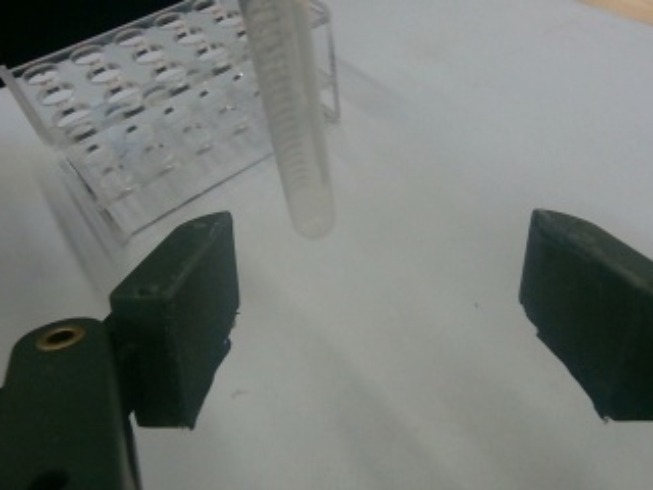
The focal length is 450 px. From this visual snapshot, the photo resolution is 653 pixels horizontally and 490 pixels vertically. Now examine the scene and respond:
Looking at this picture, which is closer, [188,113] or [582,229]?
[582,229]

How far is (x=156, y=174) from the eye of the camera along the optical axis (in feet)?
0.78

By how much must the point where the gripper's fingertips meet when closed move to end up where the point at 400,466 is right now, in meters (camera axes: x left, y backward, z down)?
(-0.013, -0.052, 0.076)

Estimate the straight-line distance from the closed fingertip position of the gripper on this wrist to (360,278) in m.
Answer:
0.10

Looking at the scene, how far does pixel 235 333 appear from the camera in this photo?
20.5cm

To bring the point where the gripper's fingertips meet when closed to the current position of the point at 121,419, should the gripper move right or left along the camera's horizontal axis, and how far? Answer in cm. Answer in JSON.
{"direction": "left", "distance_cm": 4.0}

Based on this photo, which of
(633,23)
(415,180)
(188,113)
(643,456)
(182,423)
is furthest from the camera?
(633,23)

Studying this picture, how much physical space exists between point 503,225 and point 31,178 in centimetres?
28.5

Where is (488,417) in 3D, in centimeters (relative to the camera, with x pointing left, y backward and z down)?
(-6.4, -17.1, 6.8)

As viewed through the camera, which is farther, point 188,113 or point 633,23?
point 633,23

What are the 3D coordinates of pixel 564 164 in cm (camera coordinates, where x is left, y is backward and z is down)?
(-13.6, -24.7, -4.6)

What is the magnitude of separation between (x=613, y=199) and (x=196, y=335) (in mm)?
234

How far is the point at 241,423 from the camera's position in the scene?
0.593ft

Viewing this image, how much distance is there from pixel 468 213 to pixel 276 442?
146 millimetres

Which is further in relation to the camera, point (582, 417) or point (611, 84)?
point (611, 84)

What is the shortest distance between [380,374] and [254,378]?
0.177 ft

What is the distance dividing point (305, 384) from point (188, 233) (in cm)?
11.6

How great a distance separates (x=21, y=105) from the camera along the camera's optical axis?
208 mm

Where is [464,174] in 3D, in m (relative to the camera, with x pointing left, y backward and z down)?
(-0.079, -0.251, -0.040)

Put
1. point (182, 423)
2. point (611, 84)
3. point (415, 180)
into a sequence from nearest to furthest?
point (182, 423)
point (415, 180)
point (611, 84)

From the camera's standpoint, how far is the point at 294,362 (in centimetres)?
19.4

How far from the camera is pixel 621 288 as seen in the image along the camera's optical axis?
7.1cm

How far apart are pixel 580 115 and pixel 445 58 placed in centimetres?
10.6

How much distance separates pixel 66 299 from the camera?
22.7cm

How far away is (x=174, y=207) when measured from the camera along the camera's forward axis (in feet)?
0.84

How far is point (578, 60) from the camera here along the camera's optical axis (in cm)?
30.6

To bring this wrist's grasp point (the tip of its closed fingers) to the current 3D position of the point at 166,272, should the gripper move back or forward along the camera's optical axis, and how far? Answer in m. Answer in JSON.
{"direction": "back", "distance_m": 0.035}
